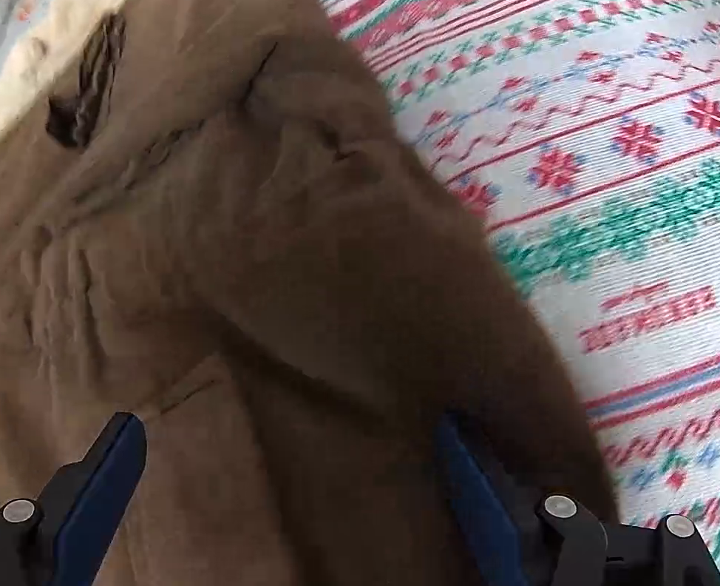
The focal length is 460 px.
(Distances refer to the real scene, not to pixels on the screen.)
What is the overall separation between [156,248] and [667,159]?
177 mm

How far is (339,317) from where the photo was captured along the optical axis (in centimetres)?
11.4

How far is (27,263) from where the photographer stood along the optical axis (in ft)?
0.69

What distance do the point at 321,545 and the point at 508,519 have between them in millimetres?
50

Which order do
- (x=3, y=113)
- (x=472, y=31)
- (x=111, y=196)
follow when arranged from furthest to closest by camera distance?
(x=3, y=113)
(x=111, y=196)
(x=472, y=31)

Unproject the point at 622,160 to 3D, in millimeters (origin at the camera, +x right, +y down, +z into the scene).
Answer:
(80, -39, 115)

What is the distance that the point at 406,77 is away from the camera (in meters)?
0.16

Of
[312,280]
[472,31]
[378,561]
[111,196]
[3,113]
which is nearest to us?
[378,561]

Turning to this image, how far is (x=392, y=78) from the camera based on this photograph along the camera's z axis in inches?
6.41

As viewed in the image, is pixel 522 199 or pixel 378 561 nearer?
pixel 378 561

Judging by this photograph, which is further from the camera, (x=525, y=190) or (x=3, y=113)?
(x=3, y=113)

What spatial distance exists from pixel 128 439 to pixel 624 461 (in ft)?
0.40

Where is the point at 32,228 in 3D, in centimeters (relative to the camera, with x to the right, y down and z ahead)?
(-19.3, -3.9, 21.5)

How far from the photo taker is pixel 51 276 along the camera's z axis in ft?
0.61

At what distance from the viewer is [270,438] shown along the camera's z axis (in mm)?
114

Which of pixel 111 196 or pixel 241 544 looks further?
pixel 111 196

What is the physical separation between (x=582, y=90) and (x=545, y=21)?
0.04 metres

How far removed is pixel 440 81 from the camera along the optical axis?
0.15 meters

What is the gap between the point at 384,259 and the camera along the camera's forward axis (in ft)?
0.37

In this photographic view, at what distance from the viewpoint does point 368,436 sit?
11.0 centimetres

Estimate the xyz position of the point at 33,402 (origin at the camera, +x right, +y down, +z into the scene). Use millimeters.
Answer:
(-144, 50, 159)

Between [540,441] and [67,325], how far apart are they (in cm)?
18.1

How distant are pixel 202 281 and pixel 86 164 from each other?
12.5 centimetres
